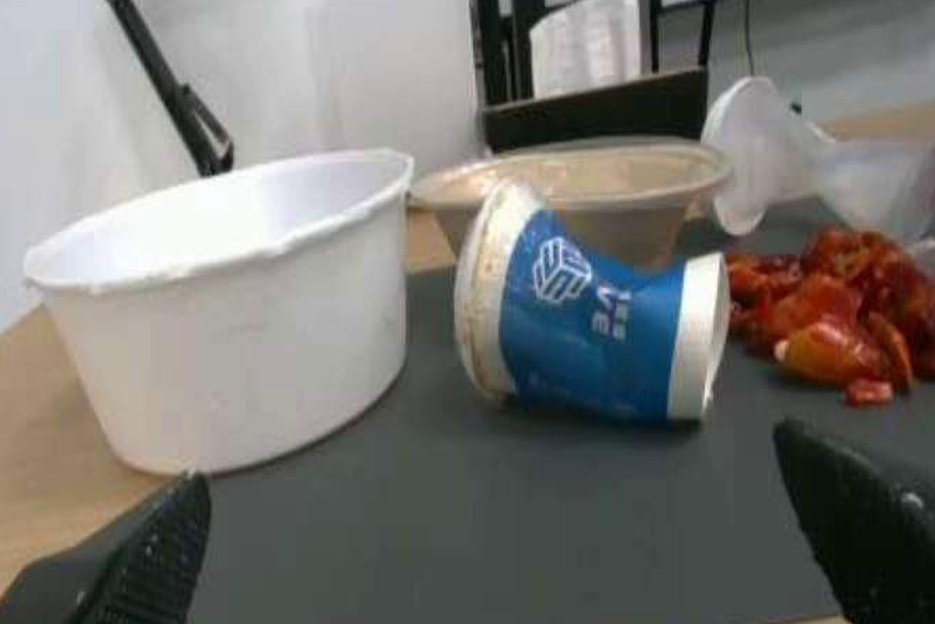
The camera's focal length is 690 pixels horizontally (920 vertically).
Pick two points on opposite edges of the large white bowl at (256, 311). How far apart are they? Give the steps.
Actual span: about 17.9 cm
Edges: (76, 366), (402, 268)
Span in pixels = sqrt((402 - 76)^2 + (366 - 268)^2) = 340 px
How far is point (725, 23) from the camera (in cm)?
272.5
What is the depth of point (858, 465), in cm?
9.7
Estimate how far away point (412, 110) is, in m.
0.758
